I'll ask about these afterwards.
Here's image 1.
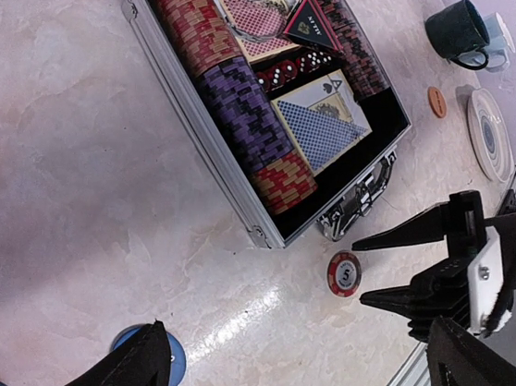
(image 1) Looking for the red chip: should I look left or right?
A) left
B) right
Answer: B)
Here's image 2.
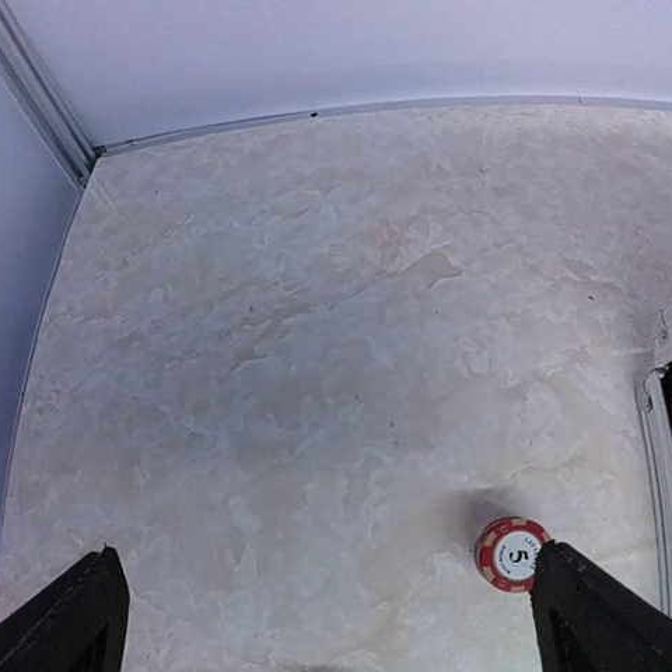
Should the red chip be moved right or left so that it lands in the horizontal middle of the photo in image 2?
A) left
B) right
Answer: A)
